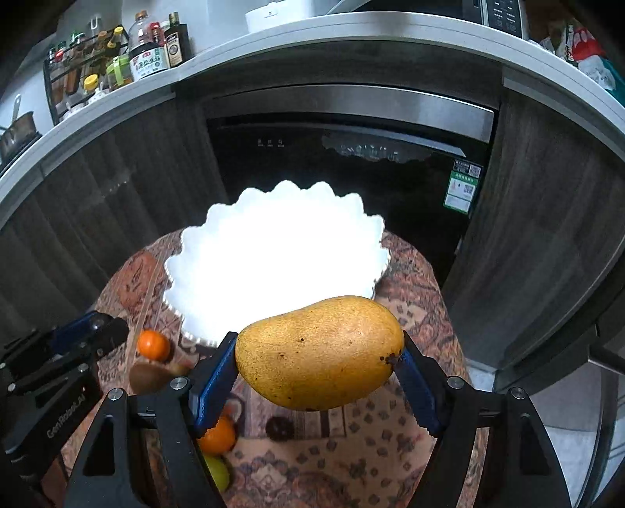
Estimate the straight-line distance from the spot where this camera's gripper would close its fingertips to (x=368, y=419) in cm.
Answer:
14.2

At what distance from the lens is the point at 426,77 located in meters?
0.22

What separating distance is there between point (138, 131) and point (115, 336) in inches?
19.61

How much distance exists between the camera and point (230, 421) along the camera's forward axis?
0.20 metres

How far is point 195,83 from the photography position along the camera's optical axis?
1.266ft

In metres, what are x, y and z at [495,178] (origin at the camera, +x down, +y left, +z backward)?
(-0.131, -0.261, -0.262)

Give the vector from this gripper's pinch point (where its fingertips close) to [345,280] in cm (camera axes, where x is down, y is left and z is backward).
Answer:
(-2.2, -3.6, -17.3)

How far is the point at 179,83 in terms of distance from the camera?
0.38 metres

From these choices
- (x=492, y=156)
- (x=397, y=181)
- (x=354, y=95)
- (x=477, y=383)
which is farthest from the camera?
(x=477, y=383)

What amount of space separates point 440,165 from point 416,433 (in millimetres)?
349

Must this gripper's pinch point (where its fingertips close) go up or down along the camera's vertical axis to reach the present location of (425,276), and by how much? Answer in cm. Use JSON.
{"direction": "up", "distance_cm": 2.6}

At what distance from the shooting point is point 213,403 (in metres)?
0.07

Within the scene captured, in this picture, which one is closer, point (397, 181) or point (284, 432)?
point (284, 432)

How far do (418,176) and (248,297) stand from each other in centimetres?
31.0

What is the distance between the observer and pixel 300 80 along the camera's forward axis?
12.10 inches

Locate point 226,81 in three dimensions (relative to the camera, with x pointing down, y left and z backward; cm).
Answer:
(-38.6, 18.4, -35.9)

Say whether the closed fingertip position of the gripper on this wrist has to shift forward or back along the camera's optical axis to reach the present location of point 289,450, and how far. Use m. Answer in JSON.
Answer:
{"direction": "forward", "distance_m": 0.057}

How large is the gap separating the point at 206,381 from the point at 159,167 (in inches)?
22.97

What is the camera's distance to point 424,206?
1.208 feet

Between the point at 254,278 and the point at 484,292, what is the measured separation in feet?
1.45

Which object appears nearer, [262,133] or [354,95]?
[354,95]

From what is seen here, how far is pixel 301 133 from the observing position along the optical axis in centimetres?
38.7

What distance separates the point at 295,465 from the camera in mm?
174

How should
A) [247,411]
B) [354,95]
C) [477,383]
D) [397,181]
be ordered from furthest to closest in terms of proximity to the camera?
[477,383]
[397,181]
[354,95]
[247,411]

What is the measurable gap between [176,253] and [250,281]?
0.19 metres

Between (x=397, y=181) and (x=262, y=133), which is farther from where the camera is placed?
(x=262, y=133)

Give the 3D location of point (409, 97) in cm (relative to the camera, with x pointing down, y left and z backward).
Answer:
(-23.5, -12.9, -25.0)
